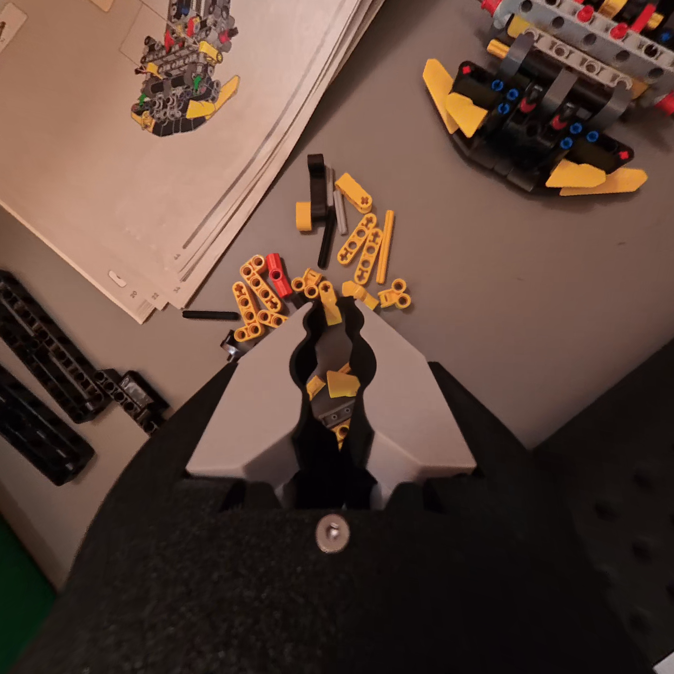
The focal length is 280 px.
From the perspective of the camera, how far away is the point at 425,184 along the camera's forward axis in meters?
0.15

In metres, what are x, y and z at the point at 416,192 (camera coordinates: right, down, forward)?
(0.044, -0.079, 0.155)

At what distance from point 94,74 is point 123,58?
20 millimetres

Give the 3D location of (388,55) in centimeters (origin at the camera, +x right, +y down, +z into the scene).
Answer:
(2.8, -15.5, 15.6)

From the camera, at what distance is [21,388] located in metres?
0.17

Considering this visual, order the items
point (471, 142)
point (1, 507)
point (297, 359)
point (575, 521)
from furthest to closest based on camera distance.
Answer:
point (1, 507), point (471, 142), point (575, 521), point (297, 359)

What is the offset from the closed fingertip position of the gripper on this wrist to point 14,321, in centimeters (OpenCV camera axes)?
(-19.0, 0.5, 1.4)

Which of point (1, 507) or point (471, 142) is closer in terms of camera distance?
point (471, 142)

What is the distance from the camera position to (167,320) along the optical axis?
16.4cm

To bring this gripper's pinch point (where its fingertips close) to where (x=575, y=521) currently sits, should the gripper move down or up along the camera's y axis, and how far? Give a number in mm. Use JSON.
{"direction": "down", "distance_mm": 98}

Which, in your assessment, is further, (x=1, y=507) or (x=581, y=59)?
(x=1, y=507)

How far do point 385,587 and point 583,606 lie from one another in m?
0.03

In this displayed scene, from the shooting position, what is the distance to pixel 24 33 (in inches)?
6.61

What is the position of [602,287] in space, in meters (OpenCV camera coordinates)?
(0.138, -0.026, 0.148)

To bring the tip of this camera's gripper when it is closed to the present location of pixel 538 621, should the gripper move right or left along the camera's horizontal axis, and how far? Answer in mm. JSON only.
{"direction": "right", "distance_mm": 29}

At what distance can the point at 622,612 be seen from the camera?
0.412ft

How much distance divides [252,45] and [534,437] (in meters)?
0.26

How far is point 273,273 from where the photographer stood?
15.4 cm

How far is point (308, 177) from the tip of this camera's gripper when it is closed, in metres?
0.08

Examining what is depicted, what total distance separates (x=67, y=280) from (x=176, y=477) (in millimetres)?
176

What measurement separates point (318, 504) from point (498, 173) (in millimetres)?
201

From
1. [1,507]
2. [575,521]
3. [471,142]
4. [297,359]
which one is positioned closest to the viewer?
[297,359]

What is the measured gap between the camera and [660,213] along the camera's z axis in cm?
14.6

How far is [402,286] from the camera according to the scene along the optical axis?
0.15 metres

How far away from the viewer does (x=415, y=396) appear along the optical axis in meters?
0.08

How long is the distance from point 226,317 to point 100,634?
5.21 inches

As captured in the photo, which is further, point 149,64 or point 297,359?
point 149,64
